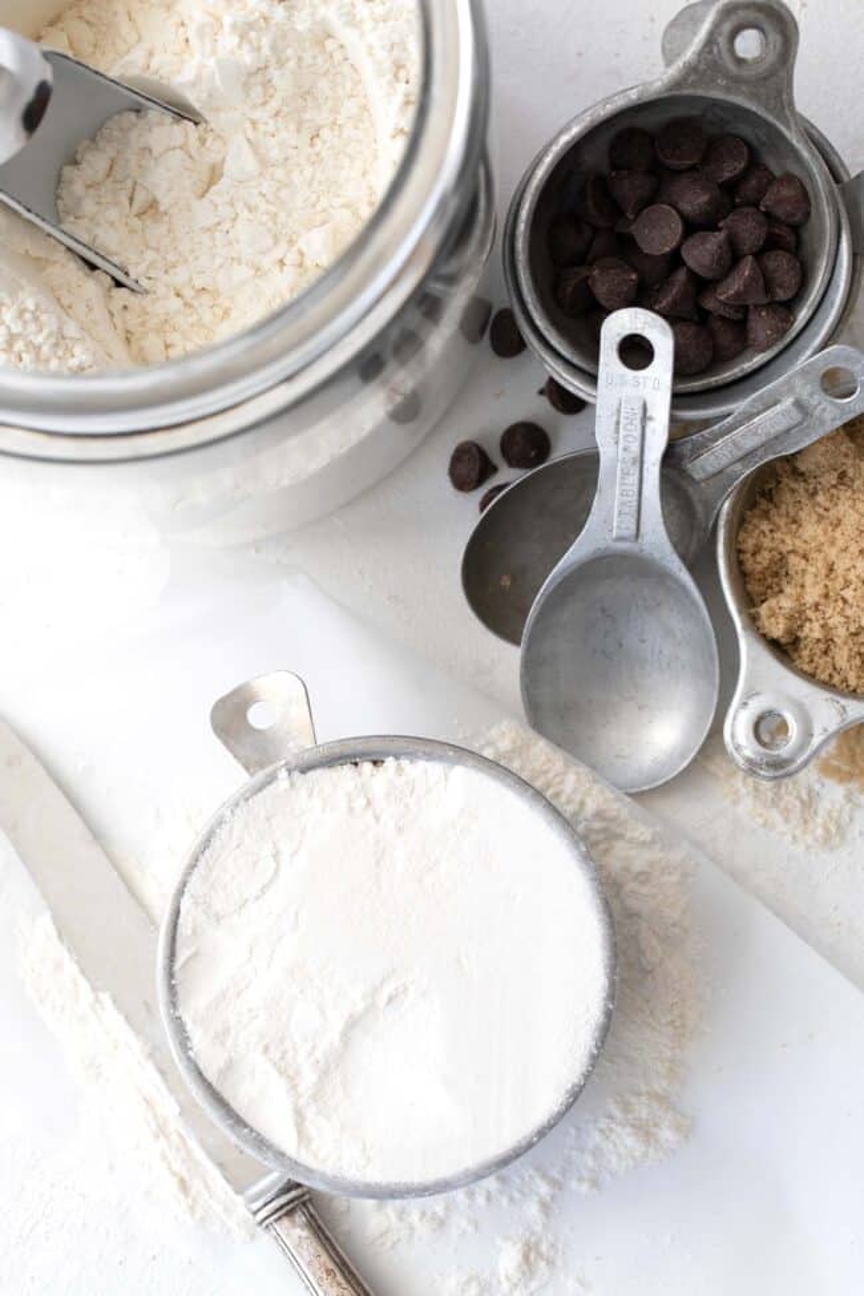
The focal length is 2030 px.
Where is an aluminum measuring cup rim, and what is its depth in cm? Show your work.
Pixel: (169, 951)
Edges: (277, 1170), (472, 751)
Size in pixels = √((472 − 277)² + (1170 − 751)²) = 462 px
Physical size ≈ 8.2 cm
Distance from the camera = focal length × physical size / size in pixels = 2030 × 8.2 / 462 = 36.0 cm
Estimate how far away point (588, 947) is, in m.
0.359
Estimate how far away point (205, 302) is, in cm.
33.9
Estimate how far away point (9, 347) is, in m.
0.327
